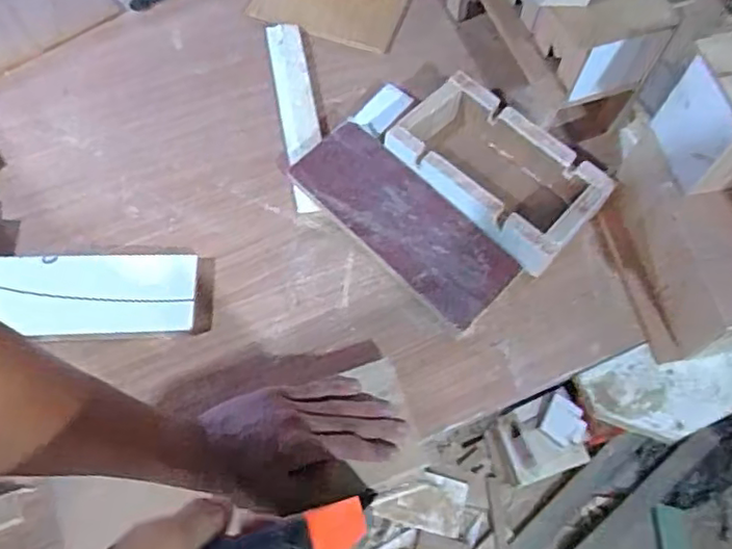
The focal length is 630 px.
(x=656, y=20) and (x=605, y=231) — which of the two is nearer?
(x=656, y=20)

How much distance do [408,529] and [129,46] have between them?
936 mm

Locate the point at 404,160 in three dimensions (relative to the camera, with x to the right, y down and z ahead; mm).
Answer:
(40, -116, 634)

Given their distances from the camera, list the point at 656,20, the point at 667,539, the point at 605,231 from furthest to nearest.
the point at 667,539, the point at 605,231, the point at 656,20

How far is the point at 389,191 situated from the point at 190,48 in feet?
1.05

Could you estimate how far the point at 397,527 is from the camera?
117.5 cm

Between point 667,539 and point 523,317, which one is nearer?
point 523,317

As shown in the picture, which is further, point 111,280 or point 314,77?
point 314,77

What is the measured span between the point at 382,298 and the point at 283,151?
201 mm

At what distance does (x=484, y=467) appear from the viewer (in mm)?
1235

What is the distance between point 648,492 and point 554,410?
0.885ft

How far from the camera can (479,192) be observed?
60.0cm

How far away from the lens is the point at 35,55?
2.369 ft

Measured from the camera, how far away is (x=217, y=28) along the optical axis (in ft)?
2.46

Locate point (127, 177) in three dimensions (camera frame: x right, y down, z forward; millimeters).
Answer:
(-252, -103, 663)

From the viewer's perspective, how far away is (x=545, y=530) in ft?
3.94

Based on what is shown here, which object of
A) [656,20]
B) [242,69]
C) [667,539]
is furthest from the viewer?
[667,539]

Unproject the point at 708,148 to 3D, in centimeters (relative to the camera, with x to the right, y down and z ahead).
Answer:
(27.8, -10.2, 49.8)

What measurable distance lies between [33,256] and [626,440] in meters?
1.08

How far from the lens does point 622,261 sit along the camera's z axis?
628 mm

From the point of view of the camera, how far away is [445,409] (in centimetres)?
57.0

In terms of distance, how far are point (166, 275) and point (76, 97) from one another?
262 millimetres

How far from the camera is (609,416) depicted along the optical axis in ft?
1.88
